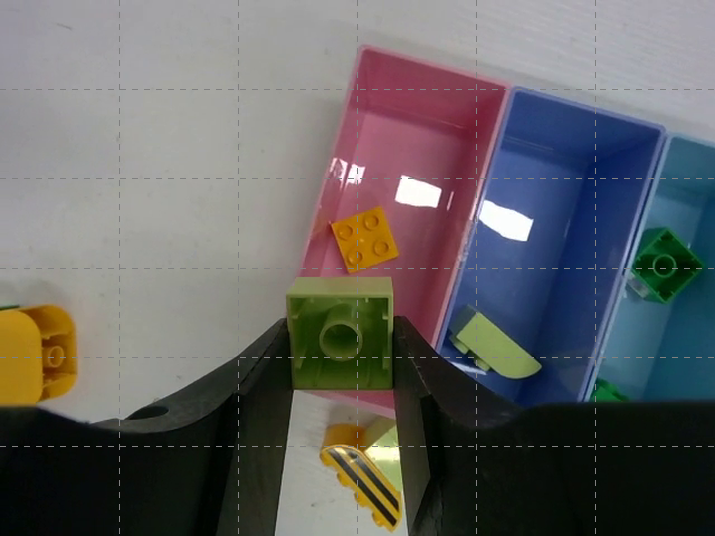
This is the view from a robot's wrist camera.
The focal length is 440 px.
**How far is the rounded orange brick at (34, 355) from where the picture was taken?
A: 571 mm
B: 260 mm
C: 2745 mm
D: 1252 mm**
B

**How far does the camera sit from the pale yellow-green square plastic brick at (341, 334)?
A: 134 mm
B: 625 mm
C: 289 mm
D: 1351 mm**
A

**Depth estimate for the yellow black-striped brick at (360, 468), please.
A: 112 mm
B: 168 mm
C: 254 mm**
C

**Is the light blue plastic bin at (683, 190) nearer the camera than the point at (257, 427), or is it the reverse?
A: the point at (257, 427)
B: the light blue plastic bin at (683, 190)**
A

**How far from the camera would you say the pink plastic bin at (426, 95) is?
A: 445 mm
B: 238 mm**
B

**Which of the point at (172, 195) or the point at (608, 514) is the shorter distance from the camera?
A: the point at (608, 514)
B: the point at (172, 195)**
A

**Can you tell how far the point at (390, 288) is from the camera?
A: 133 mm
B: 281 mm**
A

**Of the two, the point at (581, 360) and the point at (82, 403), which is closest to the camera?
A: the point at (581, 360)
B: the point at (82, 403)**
A

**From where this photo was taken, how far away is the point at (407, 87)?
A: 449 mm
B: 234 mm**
B

